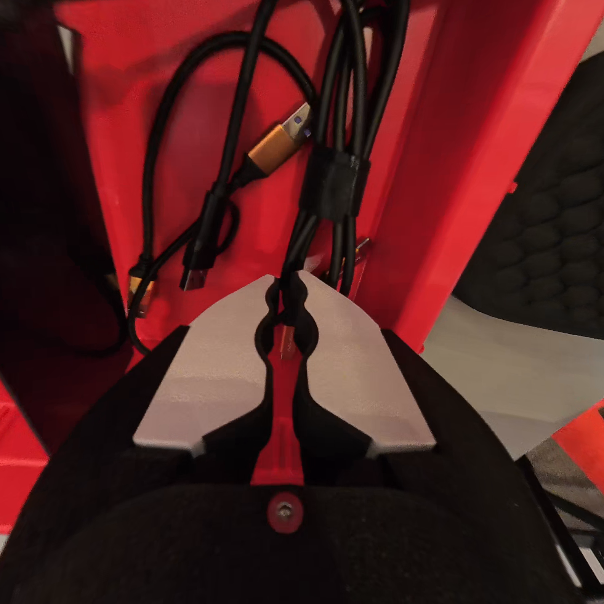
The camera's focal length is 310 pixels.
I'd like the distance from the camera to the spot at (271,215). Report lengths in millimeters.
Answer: Roughly 149 millimeters
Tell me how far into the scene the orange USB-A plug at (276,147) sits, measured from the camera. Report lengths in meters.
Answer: Roughly 0.124 meters
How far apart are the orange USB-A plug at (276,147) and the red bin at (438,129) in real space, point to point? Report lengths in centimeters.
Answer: Roughly 6.0 centimeters
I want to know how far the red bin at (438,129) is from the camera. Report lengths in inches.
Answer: Roughly 4.3 inches
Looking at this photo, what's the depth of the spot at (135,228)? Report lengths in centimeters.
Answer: Roughly 14.7 centimeters
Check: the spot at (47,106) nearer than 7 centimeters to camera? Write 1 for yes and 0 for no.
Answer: 0
